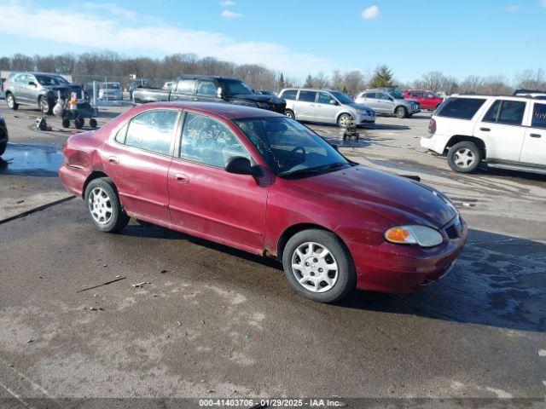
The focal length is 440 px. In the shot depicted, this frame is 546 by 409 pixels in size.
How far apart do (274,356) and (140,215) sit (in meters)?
2.60

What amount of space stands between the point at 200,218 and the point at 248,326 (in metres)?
1.39

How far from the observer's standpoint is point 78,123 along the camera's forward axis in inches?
586

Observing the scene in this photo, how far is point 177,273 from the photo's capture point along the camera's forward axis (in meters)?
4.44

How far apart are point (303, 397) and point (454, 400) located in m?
0.95

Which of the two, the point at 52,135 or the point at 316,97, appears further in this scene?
the point at 316,97

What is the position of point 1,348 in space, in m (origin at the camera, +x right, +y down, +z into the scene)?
(-1.92, 1.02, 3.14)

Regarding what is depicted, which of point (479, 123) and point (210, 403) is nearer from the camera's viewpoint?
point (210, 403)

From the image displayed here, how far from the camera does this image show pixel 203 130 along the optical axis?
4.64m

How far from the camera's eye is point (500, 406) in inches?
109

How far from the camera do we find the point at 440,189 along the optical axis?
8812mm

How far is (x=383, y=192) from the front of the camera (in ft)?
13.5

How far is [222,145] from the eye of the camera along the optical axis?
4469mm

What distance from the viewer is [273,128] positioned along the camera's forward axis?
15.9 ft

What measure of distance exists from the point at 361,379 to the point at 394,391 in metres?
0.22

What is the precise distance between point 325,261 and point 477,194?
5.92m

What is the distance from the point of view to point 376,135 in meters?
18.2

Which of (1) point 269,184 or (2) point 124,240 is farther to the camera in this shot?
(2) point 124,240

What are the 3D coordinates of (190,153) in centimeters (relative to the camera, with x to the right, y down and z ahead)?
(-85, -53, 461)

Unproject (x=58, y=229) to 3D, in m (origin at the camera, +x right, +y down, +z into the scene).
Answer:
(-2.69, 0.32, 5.56)

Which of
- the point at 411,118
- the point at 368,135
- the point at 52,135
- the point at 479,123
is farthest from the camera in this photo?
the point at 411,118

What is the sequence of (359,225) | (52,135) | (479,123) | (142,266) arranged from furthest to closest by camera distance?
(52,135)
(479,123)
(142,266)
(359,225)

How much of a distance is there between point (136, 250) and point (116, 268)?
0.52m
